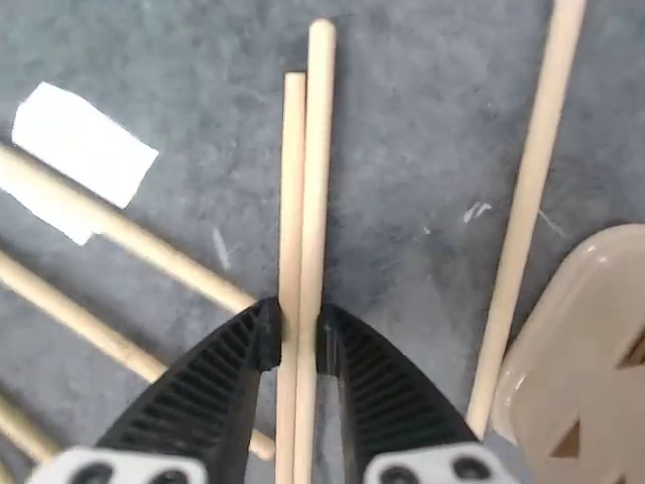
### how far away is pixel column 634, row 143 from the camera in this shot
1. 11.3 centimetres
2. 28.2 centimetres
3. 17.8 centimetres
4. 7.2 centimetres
1.

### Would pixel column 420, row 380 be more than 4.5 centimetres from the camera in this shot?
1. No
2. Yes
2.

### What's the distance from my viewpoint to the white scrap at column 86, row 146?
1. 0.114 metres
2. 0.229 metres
1.

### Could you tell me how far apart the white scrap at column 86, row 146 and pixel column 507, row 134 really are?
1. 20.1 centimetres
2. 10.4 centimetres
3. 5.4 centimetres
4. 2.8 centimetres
2.

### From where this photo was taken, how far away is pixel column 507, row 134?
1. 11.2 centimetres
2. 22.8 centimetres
1.

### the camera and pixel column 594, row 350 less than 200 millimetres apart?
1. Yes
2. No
1.

